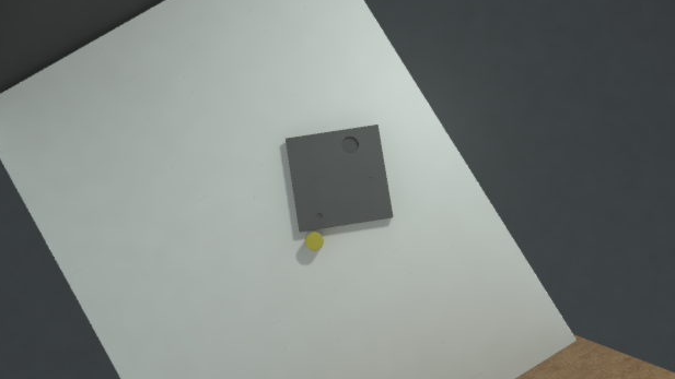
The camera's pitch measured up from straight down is 5°.
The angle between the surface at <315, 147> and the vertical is 90°.
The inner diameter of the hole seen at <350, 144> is 3.4 centimetres.
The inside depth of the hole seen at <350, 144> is 1.0 centimetres.
